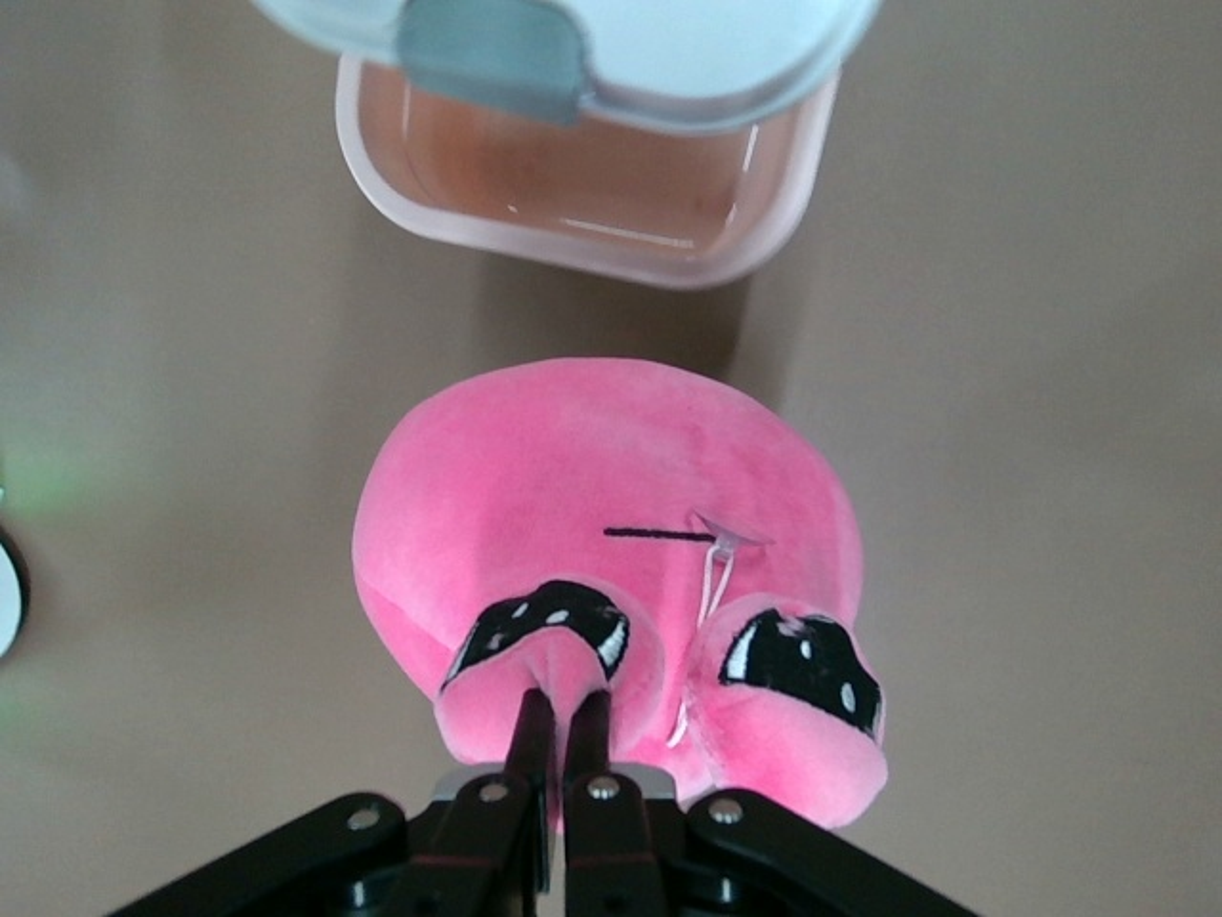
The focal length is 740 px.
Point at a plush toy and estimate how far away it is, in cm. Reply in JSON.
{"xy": [579, 526], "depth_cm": 21.5}
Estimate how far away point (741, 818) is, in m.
0.107
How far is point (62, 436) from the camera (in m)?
0.576
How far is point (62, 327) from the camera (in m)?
0.561
